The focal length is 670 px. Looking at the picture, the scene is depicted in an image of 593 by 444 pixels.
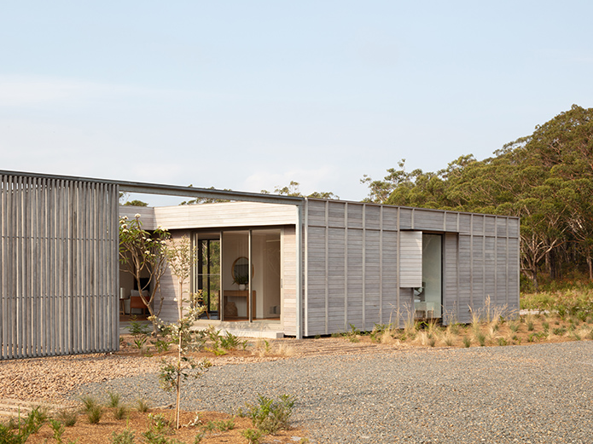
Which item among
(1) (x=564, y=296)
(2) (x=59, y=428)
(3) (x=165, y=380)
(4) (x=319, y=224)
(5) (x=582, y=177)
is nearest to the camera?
(2) (x=59, y=428)

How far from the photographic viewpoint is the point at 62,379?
7.20m

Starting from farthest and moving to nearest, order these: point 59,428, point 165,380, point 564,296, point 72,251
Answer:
1. point 564,296
2. point 72,251
3. point 165,380
4. point 59,428

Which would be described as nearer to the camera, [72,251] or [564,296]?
[72,251]

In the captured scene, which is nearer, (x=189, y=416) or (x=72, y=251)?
(x=189, y=416)

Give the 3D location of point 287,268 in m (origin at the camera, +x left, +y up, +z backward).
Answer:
(0.16, -0.86, -12.65)

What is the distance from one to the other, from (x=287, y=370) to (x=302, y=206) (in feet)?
15.6

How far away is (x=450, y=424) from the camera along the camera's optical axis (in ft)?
16.4

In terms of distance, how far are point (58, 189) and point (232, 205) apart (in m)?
4.90

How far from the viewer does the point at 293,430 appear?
486 cm

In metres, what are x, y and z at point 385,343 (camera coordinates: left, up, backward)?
(-1.49, -2.04, -11.38)

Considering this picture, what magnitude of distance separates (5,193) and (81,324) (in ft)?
6.64

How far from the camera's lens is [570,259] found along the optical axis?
119ft

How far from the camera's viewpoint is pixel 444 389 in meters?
6.38

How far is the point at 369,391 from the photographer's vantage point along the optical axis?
6303 millimetres

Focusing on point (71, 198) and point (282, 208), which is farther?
point (282, 208)

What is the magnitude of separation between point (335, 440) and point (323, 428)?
0.35 meters

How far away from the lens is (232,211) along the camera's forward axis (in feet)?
44.7

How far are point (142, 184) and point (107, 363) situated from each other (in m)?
2.62

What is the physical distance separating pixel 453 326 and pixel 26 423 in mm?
10288

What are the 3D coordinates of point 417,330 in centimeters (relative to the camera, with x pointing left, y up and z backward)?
(-233, -208, -1303)

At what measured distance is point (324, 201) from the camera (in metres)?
12.5

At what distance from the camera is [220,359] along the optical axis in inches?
358
